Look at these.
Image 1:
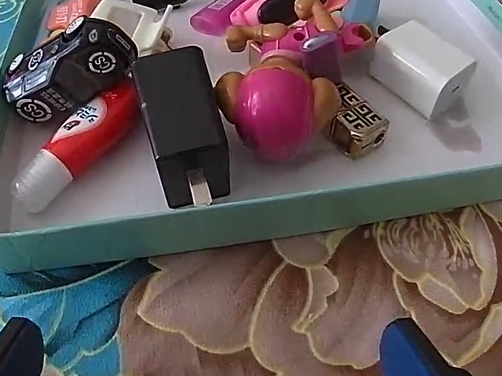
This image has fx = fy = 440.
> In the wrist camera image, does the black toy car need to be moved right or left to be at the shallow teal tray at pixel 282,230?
right
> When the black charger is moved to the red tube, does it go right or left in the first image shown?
left
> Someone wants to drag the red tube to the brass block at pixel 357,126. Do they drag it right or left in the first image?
right
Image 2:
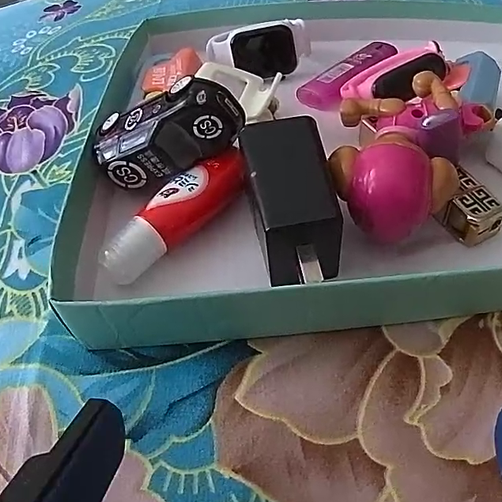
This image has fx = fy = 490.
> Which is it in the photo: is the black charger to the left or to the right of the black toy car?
right
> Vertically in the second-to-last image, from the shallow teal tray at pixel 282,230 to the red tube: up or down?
up
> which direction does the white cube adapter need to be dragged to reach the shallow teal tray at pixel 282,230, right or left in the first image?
left
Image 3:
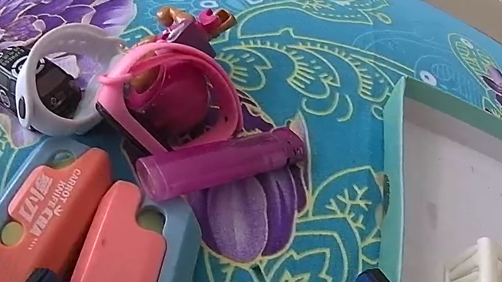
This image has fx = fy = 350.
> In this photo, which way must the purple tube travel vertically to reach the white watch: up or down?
up
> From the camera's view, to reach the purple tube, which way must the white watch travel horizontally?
right
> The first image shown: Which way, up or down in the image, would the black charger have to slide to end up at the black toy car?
up
